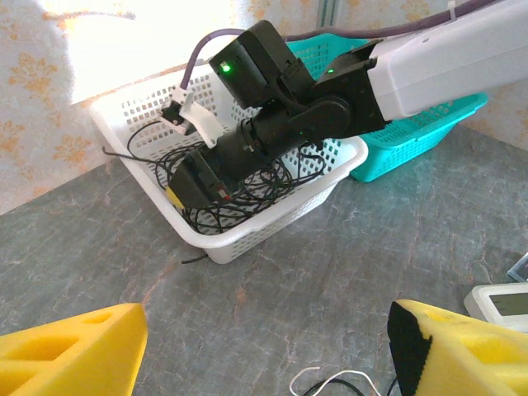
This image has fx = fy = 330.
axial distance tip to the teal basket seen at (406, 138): 35.6 cm
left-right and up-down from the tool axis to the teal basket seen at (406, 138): right 18.8 cm, then down 4.3 cm
